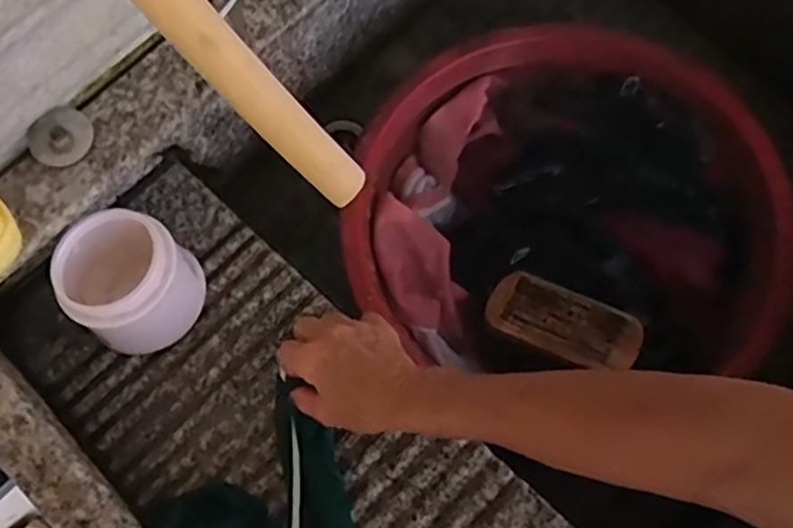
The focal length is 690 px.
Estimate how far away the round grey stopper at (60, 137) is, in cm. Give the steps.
Edges: (26, 137), (95, 137)
Physical span ≈ 5.1 cm
Span in pixels = 95 − 26 = 69 px
Depth = focal length × physical span / span in pixels = 690 × 5.1 / 69 = 51.0 cm
